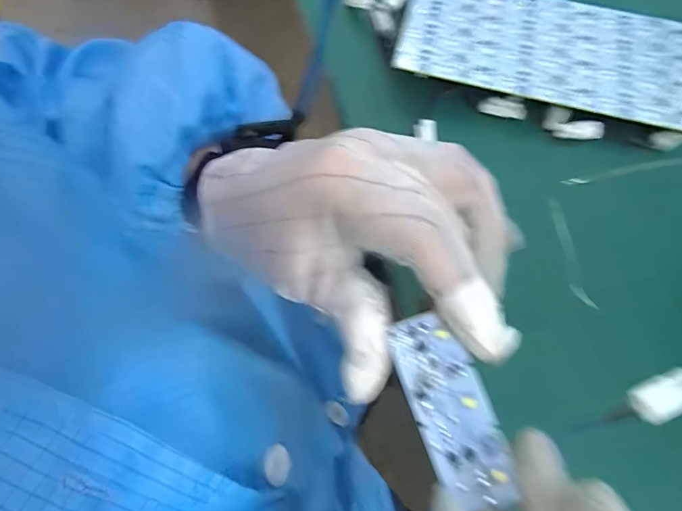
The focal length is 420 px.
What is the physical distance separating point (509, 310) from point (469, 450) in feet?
0.47

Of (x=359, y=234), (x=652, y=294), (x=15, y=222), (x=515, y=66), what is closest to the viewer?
(x=359, y=234)

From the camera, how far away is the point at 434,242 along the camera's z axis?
13.4cm

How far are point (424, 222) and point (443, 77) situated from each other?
0.566 feet

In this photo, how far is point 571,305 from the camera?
0.26m

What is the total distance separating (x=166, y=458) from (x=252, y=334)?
3.27 inches

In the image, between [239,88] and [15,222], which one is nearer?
[15,222]

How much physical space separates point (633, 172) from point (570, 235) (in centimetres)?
5.3

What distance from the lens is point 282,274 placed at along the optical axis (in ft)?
0.51

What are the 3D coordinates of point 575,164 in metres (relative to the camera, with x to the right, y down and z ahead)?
(0.152, -0.059, 0.274)

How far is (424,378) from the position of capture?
0.15 m

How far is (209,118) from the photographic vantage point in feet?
0.64

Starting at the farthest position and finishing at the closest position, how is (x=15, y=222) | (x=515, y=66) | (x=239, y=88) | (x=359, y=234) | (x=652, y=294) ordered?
(x=515, y=66)
(x=652, y=294)
(x=239, y=88)
(x=15, y=222)
(x=359, y=234)

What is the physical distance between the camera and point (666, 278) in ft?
0.79

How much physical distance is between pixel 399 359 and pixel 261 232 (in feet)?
0.22

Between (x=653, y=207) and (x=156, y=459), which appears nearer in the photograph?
(x=156, y=459)

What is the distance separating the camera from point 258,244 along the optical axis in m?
0.16

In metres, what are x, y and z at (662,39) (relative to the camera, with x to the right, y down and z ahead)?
(0.218, -0.147, 0.284)

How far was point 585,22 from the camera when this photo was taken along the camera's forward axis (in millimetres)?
288

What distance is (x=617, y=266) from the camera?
25.1 cm

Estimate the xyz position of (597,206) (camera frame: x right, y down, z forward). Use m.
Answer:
(0.157, -0.030, 0.260)

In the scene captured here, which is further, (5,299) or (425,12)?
(425,12)

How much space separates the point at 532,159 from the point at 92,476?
0.28m
